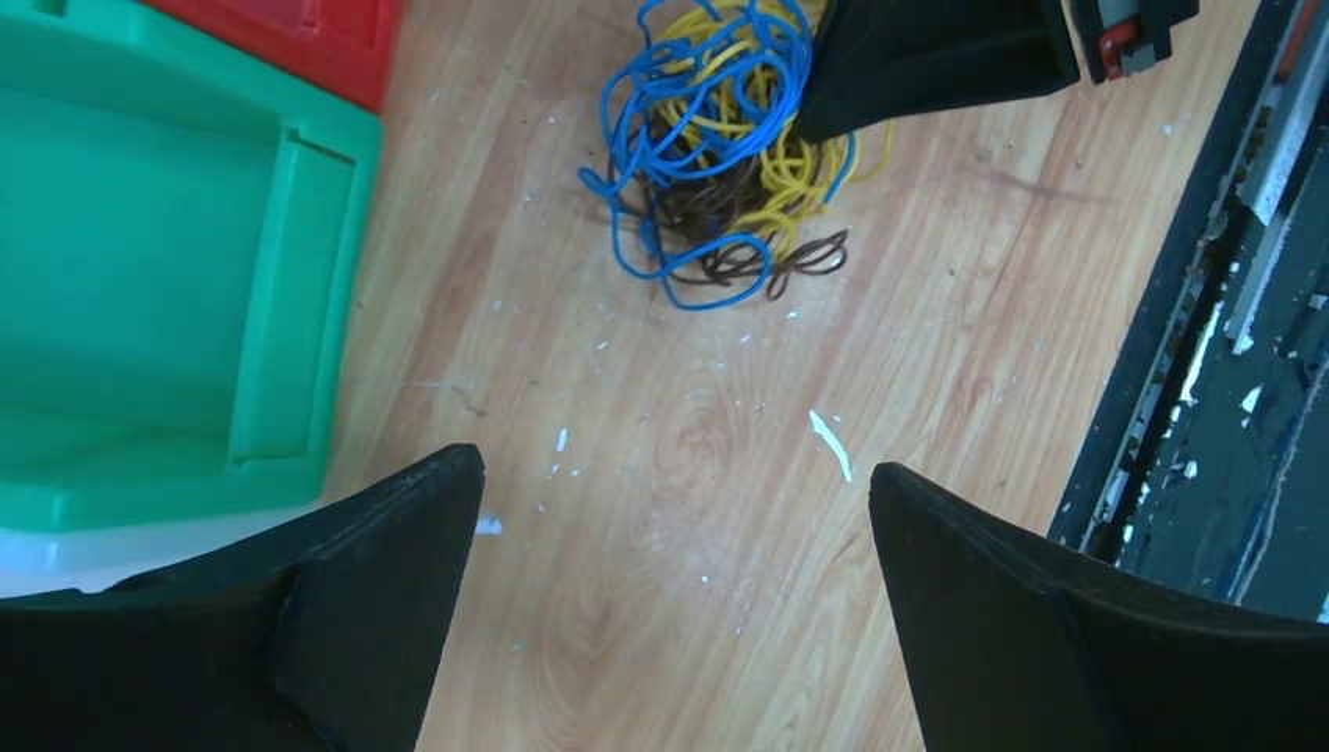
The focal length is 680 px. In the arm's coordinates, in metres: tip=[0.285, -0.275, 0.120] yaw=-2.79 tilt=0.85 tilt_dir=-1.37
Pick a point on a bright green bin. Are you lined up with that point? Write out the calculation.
Bright green bin: at (187, 163)
Where the gripper would land if it went straight down: (629, 422)
Gap right in the picture ~ -0.147 m
Gap up in the picture ~ 0.085 m
Picture right, in the arm's axes = (cos(yaw), sin(yaw)) = (cos(-2.79), sin(-2.79)) = (-0.939, -0.344)
Picture up, in the arm's axes = (-sin(yaw), cos(yaw)) = (0.344, -0.939)
Move = gap right * picture right + gap up * picture up = -0.147 * (-0.939, -0.344) + 0.085 * (0.344, -0.939) = (0.167, -0.029) m
Goal = tip + move = (0.285, -0.275) + (0.167, -0.029) = (0.452, -0.304) m
Distance to move = sqrt(0.167**2 + (-0.029)**2) = 0.169 m
Lined up (within 0.02 m)? 0.169 >= 0.02, so no
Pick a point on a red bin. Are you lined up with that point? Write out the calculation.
Red bin: at (325, 39)
Where the gripper would land if it went straight down: (629, 422)
Gap right in the picture ~ -0.091 m
Gap up in the picture ~ 0.110 m
Picture right, in the arm's axes = (cos(yaw), sin(yaw)) = (cos(-2.79), sin(-2.79)) = (-0.939, -0.344)
Picture up, in the arm's axes = (-sin(yaw), cos(yaw)) = (0.344, -0.939)
Move = gap right * picture right + gap up * picture up = -0.091 * (-0.939, -0.344) + 0.110 * (0.344, -0.939) = (0.123, -0.072) m
Goal = tip + move = (0.285, -0.275) + (0.123, -0.072) = (0.408, -0.347) m
Distance to move = sqrt(0.123**2 + (-0.072)**2) = 0.143 m
Lined up (within 0.02 m)? 0.143 >= 0.02, so no
